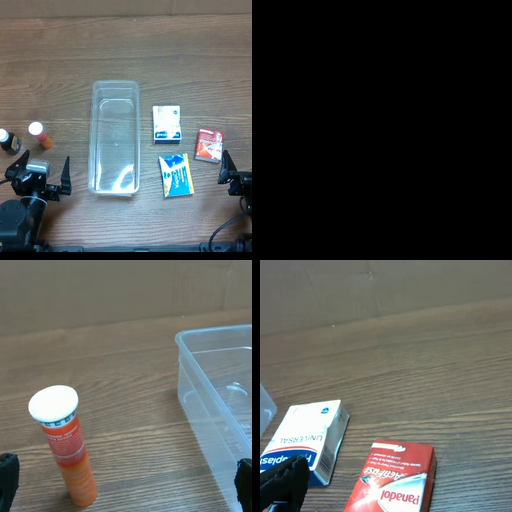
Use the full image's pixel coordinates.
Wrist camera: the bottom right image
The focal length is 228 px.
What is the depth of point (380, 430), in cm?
30.9
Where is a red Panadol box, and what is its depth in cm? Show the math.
Pixel: (394, 478)
Edges: (359, 475), (433, 481)
Size in pixels = sqrt((433 - 359)^2 + (481 - 475)^2) = 74 px
Real size: about 7.2 cm
Distance from the camera = focal length * real size / size in pixels = 228 * 7.2 / 74 = 22.2 cm
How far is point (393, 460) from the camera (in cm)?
22.8
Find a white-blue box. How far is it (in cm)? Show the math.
Pixel: (303, 442)
Edges: (275, 432), (337, 451)
Size in pixels = sqrt((337 - 275)^2 + (451 - 432)^2) = 65 px
Real size: about 8.2 cm
Distance from the camera = focal length * real size / size in pixels = 228 * 8.2 / 65 = 28.8 cm
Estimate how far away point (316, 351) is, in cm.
51.1
